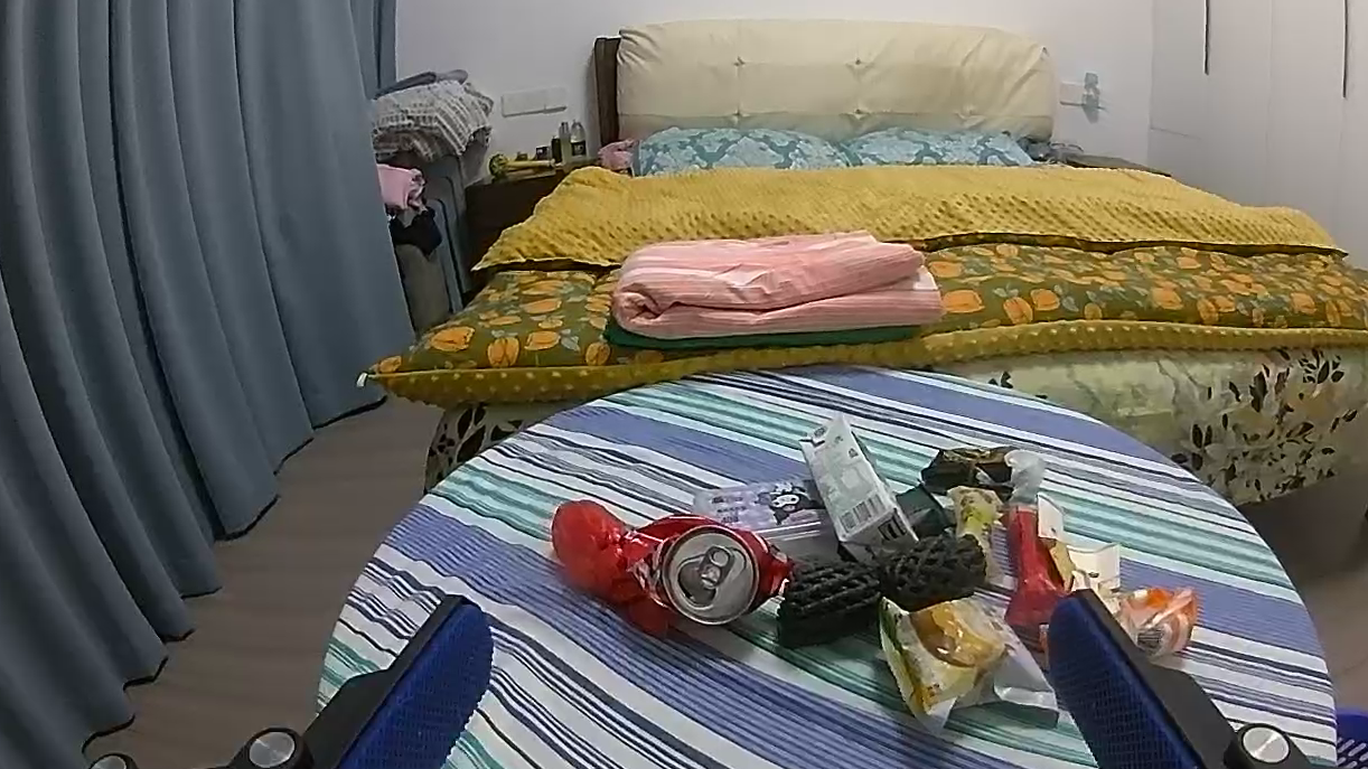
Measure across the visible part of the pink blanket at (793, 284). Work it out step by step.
Real span ~ 33.8 cm
Edge pixels: (615, 293), (931, 278)
Span in the image = sqrt((931 - 615)**2 + (293 - 278)**2) = 316 px
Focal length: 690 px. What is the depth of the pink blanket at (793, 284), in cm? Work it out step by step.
Distance = focal length * real span / span in the image = 690 * 33.8 / 316 = 73.8 cm
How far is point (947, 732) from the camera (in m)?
0.32
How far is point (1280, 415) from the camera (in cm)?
82.2
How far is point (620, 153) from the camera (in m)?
2.22
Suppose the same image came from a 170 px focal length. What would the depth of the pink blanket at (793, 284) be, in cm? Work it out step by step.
Distance = focal length * real span / span in the image = 170 * 33.8 / 316 = 18.2 cm
